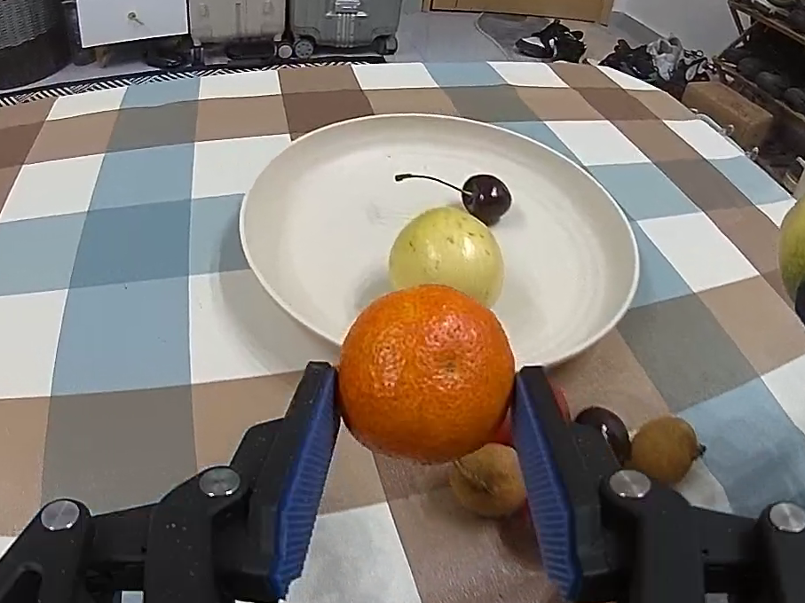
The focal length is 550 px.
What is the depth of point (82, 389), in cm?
19.1
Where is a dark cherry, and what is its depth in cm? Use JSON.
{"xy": [485, 195], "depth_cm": 29.3}
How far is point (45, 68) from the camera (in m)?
1.361
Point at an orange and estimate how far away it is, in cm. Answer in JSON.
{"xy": [427, 359], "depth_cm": 11.0}
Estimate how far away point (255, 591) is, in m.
0.066
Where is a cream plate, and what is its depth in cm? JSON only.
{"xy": [323, 215], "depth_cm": 28.9}
